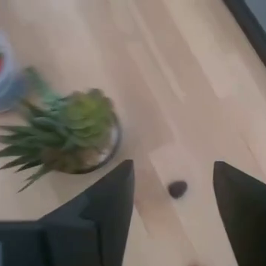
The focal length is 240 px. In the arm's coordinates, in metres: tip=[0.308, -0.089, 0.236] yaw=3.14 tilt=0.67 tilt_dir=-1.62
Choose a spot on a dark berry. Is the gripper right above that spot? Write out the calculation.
Dark berry: pixel (176, 188)
Spot straight below the gripper: (154, 201)
Offset right in the image ≈ 0.032 m
Offset up in the image ≈ 0.017 m
Image right, in the arm's axes = (cos(yaw), sin(yaw)) = (cos(3.14), sin(3.14)) = (-1.000, 0.002)
Image up, in the arm's axes = (-sin(yaw), cos(yaw)) = (-0.002, -1.000)
Move = offset right × image right + offset up × image up = 0.032 × (-1.000, 0.002) + 0.017 × (-0.002, -1.000) = (-0.032, -0.017) m
Target = tip + move = (0.308, -0.089) + (-0.032, -0.017) = (0.276, -0.106) m
Length of the move = √((-0.032)² + (-0.017)²) = 0.036 m
Lined up (within 0.02 m)? 0.036 ≥ 0.02, so no
